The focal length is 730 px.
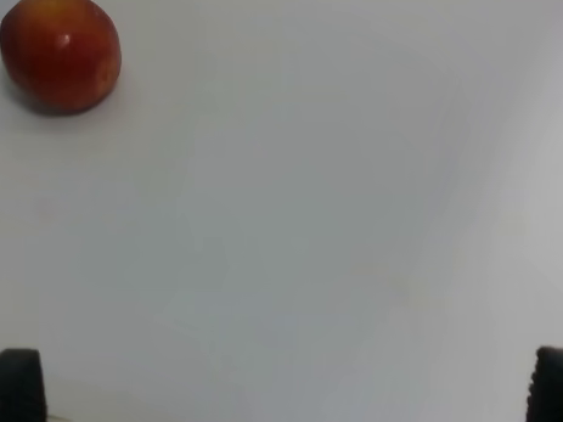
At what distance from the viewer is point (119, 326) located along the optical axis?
1.281 feet

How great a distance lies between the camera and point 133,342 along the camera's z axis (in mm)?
385

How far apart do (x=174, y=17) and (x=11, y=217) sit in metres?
0.205

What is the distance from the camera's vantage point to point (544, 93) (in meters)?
0.497

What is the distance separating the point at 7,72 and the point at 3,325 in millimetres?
171

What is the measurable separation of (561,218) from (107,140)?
284mm

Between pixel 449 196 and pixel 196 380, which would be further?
pixel 449 196

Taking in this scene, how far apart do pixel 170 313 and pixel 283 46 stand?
0.229 meters

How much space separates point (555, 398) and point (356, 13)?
477 mm

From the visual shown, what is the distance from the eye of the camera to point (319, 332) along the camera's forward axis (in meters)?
0.387

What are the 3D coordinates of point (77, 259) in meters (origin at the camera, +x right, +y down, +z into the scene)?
(-0.117, 0.028, 0.419)

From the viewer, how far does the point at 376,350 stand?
0.380 meters

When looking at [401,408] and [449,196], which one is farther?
[449,196]

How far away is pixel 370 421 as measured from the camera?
356 mm

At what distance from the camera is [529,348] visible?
38.0 cm

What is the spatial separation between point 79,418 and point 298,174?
192mm

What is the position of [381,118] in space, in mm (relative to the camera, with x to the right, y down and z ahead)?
(66, -61, 486)

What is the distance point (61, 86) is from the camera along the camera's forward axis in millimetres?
460

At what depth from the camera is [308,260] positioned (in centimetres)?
41.6

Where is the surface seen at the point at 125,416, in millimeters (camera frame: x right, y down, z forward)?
(-77, 101, 359)

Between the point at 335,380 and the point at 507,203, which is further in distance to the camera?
the point at 507,203
